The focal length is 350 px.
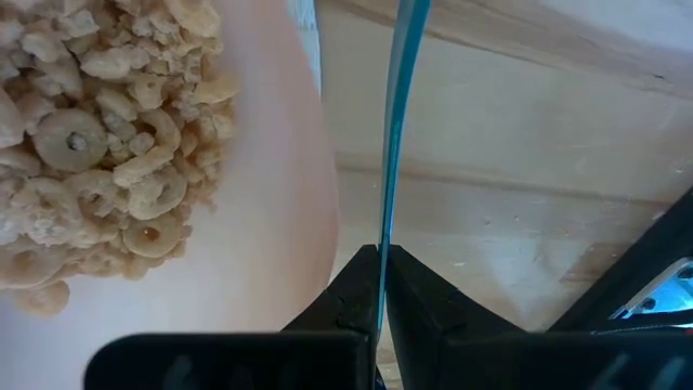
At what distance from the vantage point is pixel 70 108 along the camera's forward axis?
8.3cm

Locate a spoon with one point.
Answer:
(395, 141)

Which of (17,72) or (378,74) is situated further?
(378,74)

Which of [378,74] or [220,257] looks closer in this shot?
[378,74]

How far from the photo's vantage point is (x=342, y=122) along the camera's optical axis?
131 mm

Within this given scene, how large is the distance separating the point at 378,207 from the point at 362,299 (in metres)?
0.094

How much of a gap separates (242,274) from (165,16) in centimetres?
11.4

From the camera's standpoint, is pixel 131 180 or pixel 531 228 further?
pixel 531 228

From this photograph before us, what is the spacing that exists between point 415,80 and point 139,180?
9.5cm

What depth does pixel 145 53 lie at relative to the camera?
0.266ft

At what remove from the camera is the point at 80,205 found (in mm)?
93

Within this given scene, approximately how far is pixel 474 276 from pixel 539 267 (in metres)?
0.045

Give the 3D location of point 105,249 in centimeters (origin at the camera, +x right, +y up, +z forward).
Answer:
(-7.9, -1.7, 11.2)

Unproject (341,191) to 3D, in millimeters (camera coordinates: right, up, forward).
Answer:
(-3, 3, 151)

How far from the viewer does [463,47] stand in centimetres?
12.3

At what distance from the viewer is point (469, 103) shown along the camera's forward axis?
5.39 inches

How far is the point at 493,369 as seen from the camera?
0.136 feet

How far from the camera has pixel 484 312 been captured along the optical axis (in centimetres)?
6.5
